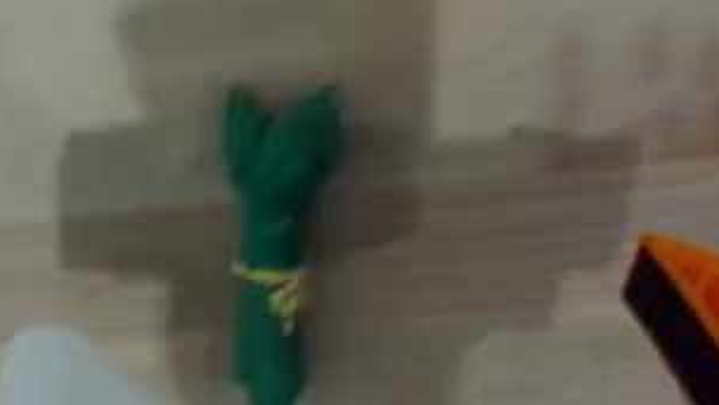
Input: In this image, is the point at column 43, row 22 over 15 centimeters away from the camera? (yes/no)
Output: Yes
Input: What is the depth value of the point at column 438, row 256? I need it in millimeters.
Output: 291 millimeters
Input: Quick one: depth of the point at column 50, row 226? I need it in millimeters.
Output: 262 millimeters
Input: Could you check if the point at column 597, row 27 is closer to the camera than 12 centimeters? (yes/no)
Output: No
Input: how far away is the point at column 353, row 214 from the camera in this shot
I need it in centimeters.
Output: 28.1 centimeters
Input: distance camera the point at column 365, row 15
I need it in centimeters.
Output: 26.2 centimeters
